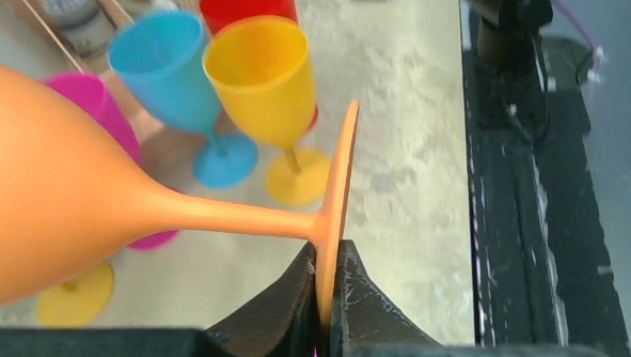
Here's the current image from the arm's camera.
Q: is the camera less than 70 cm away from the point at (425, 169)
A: yep
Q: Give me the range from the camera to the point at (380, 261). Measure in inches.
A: 16.4
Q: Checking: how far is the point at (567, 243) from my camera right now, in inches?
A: 15.0
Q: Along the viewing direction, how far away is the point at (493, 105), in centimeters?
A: 47.8
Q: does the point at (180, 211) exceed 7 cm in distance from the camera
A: yep
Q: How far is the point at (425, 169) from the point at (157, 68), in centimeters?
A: 27.4
